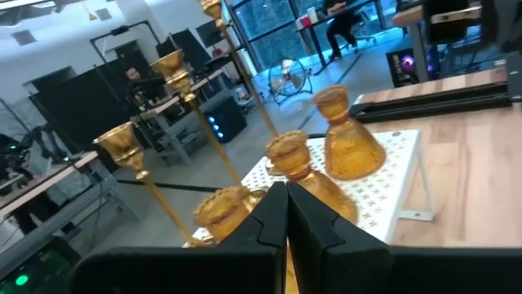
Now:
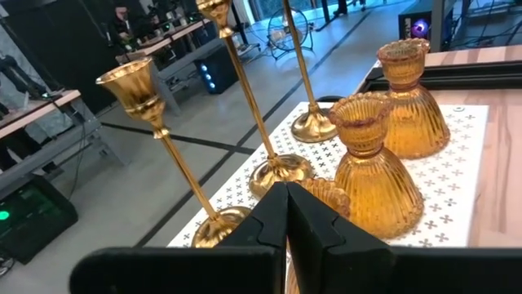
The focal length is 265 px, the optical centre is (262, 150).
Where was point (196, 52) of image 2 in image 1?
[203, 106]
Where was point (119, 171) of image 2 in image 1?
[134, 225]
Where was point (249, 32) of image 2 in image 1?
[252, 82]
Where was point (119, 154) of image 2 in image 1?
[134, 209]
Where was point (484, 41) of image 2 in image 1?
[471, 67]
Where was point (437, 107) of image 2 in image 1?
[370, 135]
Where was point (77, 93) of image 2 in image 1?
[95, 154]
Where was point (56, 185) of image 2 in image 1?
[74, 245]
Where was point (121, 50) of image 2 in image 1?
[136, 111]
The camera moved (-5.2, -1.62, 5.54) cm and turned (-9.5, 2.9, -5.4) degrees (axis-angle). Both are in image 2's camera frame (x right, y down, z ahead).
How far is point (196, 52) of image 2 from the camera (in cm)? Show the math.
In image 1: (203, 106)
Lens distortion: small
With the camera's turn undone = (203, 106) rotated by (9.5, -2.9, 5.4) degrees = (193, 52)
Disparity in x = 193 - 196 = -3 px, too small to triangulate
Estimated depth ≈ 320.1 cm
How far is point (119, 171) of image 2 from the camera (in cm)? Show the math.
In image 1: (134, 225)
Lens distortion: small
With the camera's turn undone = (134, 225) rotated by (9.5, -2.9, 5.4) degrees = (117, 168)
Disparity in y = 168 - 171 = -3 px, too small to triangulate
Estimated depth ≈ 260.3 cm
